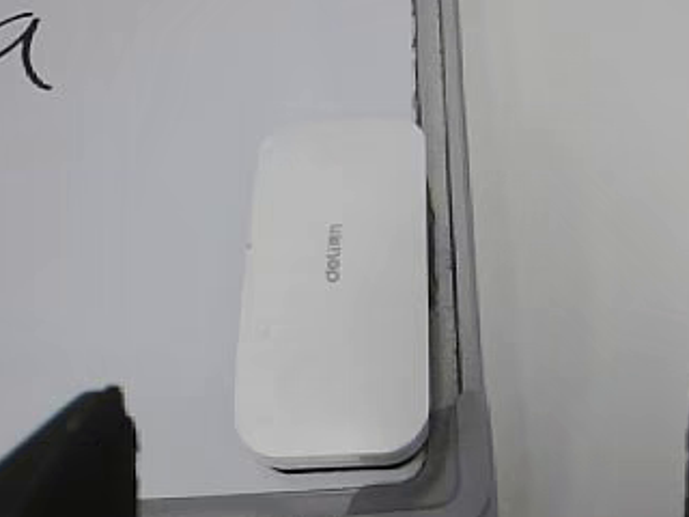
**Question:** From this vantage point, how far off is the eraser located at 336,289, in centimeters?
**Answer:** Maybe 35.0 cm.

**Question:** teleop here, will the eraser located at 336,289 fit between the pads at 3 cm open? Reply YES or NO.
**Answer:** NO

